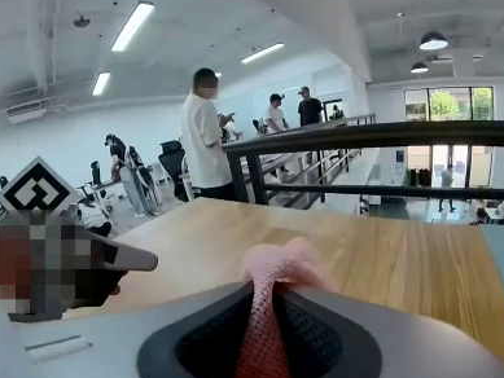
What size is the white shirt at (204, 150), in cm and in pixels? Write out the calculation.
Real span: about 70.7 cm
Edges: (191, 93), (213, 187)
Apparent span = sqrt((213 - 191)^2 + (187 - 93)^2) = 97 px
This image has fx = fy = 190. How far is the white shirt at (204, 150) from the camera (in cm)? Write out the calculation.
Distance from the camera = focal length * real span / apparent span = 190 * 70.7 / 97 = 138.5 cm
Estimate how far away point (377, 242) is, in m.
0.447
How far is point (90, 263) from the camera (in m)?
0.158
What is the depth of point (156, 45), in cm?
385.3
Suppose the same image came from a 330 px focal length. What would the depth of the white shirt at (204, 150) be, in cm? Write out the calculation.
Distance from the camera = focal length * real span / apparent span = 330 * 70.7 / 97 = 240.5 cm
